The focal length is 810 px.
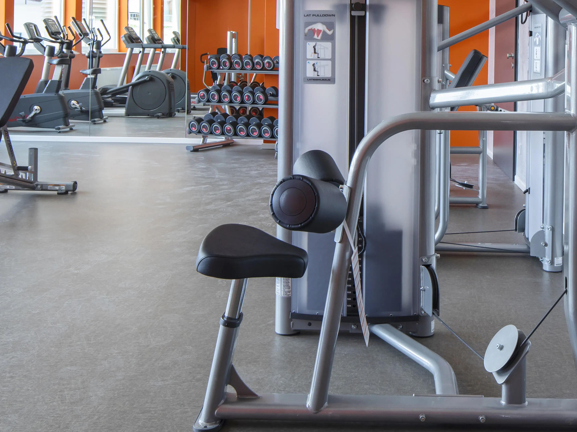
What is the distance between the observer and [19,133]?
32.4 feet

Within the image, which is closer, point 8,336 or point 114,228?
point 8,336

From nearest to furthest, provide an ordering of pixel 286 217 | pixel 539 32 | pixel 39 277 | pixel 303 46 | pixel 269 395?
1. pixel 286 217
2. pixel 269 395
3. pixel 303 46
4. pixel 39 277
5. pixel 539 32

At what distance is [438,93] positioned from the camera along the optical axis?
2.42m

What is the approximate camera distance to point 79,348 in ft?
8.99

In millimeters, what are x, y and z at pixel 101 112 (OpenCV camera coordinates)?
(-2223, -1245, 10036)

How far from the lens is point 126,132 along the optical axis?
9796 mm

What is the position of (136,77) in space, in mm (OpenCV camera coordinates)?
(-1878, -1739, 10373)

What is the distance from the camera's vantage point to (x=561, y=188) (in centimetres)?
367

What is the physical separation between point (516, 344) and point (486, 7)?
7533mm

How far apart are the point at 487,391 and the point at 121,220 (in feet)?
10.0

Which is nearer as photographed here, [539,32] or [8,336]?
[8,336]

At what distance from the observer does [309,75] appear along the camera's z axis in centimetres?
275

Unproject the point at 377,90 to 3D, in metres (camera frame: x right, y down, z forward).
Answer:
(0.30, -0.43, 2.71)

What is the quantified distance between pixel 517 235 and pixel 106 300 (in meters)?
2.42

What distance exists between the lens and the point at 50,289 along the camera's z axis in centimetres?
344

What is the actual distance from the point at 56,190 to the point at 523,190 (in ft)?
11.3

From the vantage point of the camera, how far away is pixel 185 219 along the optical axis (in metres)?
4.92

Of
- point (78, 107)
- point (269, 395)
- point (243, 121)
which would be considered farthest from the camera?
point (78, 107)

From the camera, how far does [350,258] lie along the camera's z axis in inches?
76.9

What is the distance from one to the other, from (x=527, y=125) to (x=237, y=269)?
759 millimetres

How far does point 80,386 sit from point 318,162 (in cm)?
105

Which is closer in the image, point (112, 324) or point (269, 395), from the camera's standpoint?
point (269, 395)
